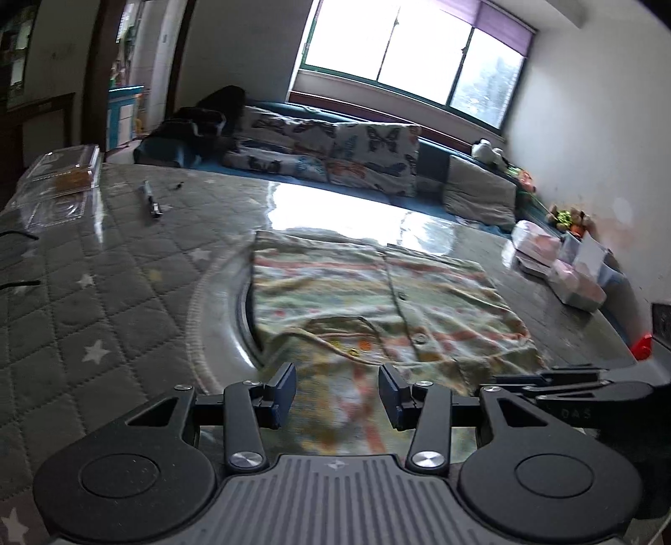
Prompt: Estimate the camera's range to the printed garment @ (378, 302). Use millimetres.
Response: 335 millimetres

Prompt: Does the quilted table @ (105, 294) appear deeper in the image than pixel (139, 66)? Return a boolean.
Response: false

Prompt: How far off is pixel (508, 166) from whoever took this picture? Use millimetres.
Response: 2063 millimetres

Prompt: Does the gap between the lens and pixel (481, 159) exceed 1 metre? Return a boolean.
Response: true

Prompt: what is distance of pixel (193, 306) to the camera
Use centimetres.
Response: 25.8 centimetres

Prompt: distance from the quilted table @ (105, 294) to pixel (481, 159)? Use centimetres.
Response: 243.7 centimetres

